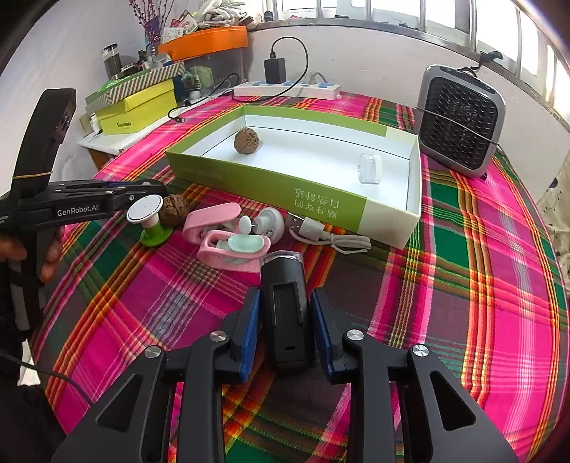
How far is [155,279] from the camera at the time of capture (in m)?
0.142

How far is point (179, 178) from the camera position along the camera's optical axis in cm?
22.1

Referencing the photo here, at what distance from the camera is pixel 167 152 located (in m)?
0.196

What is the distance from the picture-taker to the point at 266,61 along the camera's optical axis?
381 millimetres

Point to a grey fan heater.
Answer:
[461, 118]

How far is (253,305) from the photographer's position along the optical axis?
0.333ft

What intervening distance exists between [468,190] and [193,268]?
29.3 cm

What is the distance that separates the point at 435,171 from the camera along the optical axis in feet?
0.689

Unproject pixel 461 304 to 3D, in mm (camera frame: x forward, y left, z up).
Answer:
(112, -126, -46)

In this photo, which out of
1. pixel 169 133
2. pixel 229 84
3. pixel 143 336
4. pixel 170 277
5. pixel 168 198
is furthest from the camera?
pixel 229 84

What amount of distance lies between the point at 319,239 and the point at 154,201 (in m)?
0.131

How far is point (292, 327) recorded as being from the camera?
0.103 meters

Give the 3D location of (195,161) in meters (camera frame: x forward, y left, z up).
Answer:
(0.183, 0.081, 0.072)

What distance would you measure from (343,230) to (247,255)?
0.074 meters

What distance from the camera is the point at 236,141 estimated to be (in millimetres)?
228

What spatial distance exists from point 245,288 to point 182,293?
4.5 centimetres

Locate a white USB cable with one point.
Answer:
(321, 232)

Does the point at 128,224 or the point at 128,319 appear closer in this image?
the point at 128,319

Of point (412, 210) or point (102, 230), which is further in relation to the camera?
point (102, 230)
